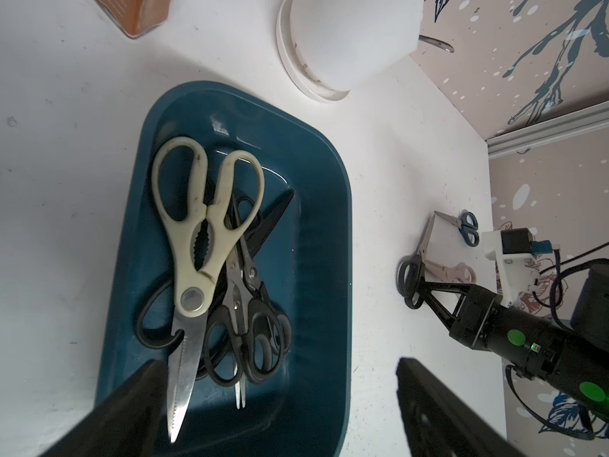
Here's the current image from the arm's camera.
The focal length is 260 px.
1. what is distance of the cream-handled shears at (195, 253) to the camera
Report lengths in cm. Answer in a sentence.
The z-distance from the camera to the cream-handled shears at (195, 253) is 19.1 cm.
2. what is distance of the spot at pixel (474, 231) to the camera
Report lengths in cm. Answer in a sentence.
The z-distance from the camera to the spot at pixel (474, 231) is 57.4 cm.
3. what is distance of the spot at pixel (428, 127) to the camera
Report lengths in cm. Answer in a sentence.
The z-distance from the camera to the spot at pixel (428, 127) is 51.5 cm.
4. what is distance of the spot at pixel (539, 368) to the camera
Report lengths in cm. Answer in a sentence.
The z-distance from the camera to the spot at pixel (539, 368) is 27.3 cm.
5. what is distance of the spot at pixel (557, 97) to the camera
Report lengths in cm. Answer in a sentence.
The z-distance from the camera to the spot at pixel (557, 97) is 66.5 cm.
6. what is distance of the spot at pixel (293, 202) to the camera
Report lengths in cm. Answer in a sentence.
The z-distance from the camera to the spot at pixel (293, 202) is 26.4 cm.
